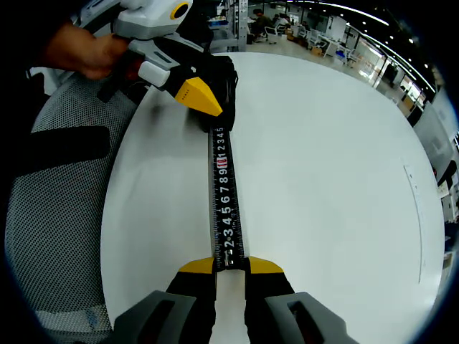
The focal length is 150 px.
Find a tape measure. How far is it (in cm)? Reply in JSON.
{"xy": [228, 251], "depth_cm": 10.8}
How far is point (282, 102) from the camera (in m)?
0.218
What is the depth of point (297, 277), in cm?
11.6
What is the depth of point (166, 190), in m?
0.156
